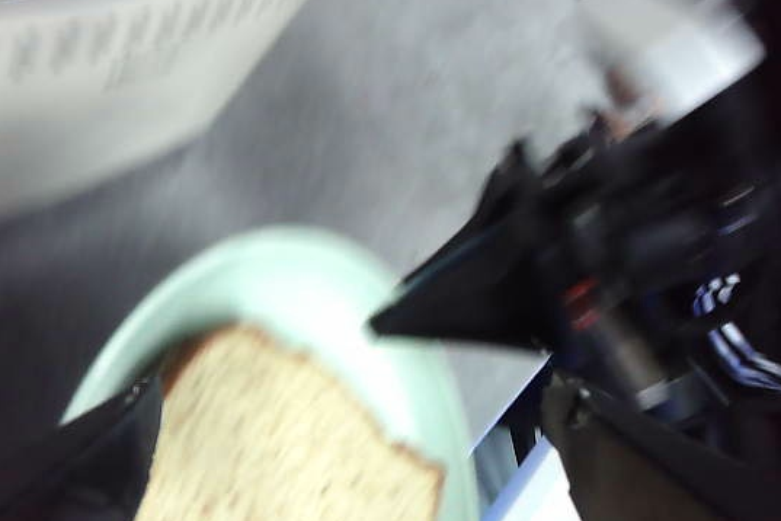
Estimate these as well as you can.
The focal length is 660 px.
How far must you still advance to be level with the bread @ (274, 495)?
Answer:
roughly 3.1 inches
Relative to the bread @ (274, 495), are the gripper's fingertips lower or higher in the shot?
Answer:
higher
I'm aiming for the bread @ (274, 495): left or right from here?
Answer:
left
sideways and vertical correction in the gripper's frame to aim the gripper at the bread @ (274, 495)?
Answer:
left by 1.1 inches / down by 3.5 inches
